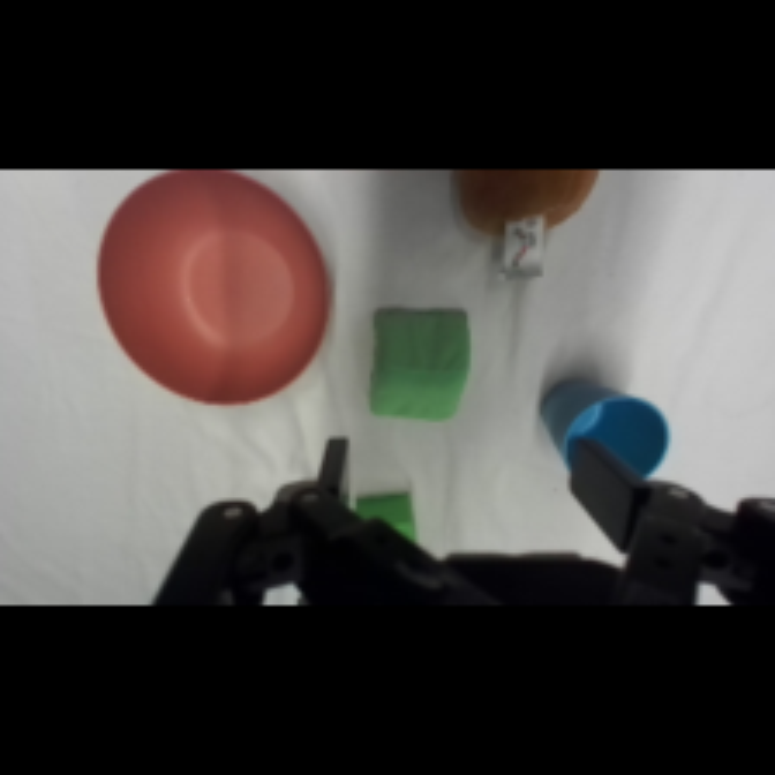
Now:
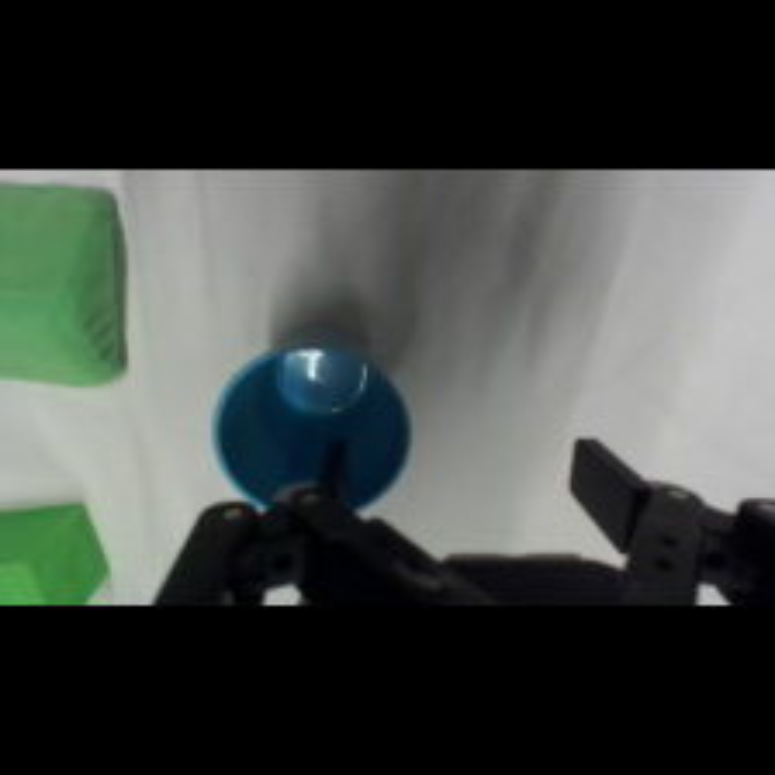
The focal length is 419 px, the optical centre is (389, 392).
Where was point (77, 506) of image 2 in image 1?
[406, 495]
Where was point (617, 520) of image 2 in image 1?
on the gripper
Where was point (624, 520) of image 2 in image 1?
on the gripper
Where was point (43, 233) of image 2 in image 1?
[447, 340]
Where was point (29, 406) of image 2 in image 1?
[394, 433]
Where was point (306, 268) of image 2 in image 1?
[568, 348]
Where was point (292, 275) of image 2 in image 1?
[559, 352]
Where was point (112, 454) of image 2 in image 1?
[434, 462]
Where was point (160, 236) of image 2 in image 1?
[488, 335]
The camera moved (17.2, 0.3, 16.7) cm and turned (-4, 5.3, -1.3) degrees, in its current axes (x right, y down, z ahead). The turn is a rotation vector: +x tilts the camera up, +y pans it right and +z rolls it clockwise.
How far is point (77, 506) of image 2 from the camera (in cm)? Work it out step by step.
In image 1: (406, 495)
Lens distortion: small
Without the rotation = (406, 495) rotated by (4, -5.3, 1.3) degrees = (365, 464)
Disparity in x = 365 - 77 = 288 px
Pixels from centre = 365 - 389 = -24 px
Depth = (focal length * move right - pixels from centre * move ahead) / disparity = (419 * 17.2 - (-24) * 16.7) / 288 = (7206.8 - (-400.8)) / 288 = 7607.6 / 288 = 26.4 cm
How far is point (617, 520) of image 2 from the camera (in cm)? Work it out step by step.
In image 1: it moves with the camera, so can't triangulate
Estimated depth ≈ 12.2 cm
